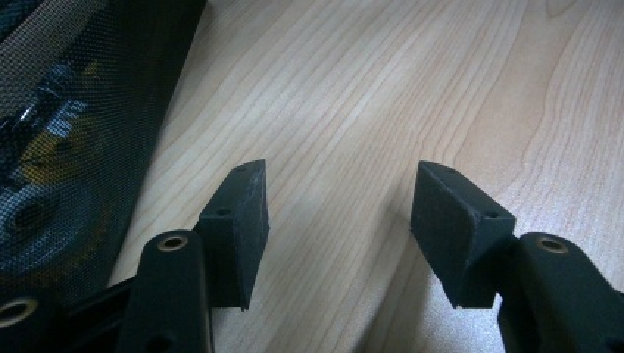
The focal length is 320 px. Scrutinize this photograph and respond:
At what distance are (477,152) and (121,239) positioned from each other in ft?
0.43

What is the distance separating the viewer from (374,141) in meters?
0.12

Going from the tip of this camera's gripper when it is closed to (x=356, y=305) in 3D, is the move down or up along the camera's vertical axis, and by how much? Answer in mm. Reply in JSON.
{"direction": "down", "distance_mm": 31}

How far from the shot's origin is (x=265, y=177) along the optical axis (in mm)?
112

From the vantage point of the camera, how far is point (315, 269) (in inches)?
4.01

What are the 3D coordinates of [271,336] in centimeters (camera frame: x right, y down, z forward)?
(-1.2, 4.6, 9.3)

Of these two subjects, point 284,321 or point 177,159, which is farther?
point 177,159

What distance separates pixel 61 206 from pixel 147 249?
0.06 m

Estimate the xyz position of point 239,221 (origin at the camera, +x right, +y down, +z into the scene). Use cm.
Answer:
(-1.6, 1.0, 6.9)

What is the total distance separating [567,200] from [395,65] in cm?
8.6

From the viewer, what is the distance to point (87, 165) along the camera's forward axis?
0.11 meters

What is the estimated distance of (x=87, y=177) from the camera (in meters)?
0.11

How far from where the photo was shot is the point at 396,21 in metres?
0.16

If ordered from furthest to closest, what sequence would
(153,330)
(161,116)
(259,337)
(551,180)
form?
(161,116) > (551,180) > (259,337) > (153,330)

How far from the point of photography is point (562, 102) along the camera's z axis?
0.13m

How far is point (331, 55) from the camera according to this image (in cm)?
15.1

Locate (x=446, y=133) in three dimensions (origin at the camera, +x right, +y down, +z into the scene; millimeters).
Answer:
(53, -17, 126)

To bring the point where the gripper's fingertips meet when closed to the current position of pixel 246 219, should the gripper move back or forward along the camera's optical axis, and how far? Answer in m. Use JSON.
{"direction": "back", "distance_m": 0.039}

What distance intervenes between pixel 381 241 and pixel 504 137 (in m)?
0.07

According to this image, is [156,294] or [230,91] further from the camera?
[230,91]

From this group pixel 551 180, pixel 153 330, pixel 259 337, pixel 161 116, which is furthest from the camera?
pixel 161 116

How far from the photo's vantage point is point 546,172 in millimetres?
115

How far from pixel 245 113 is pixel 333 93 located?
0.128 ft

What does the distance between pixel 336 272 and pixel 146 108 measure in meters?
0.10

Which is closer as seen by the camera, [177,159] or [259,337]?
[259,337]

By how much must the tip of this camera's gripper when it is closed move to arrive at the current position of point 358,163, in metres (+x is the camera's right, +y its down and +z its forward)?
(0.008, -0.012, 0.007)

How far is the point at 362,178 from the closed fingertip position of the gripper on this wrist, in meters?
0.01
